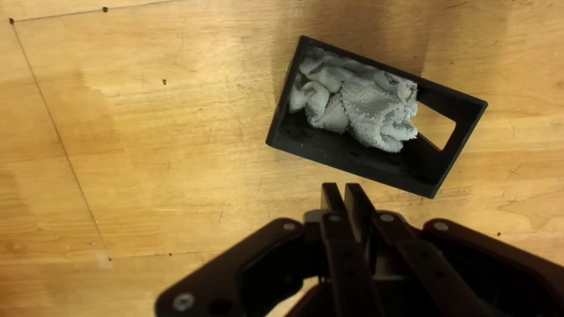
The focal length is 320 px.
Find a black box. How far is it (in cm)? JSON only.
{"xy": [412, 170], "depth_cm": 25.9}
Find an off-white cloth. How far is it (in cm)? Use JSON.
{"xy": [355, 98], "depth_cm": 27.2}
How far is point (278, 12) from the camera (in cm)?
32.2
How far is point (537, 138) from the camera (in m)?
0.361
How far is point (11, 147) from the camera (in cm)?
39.1
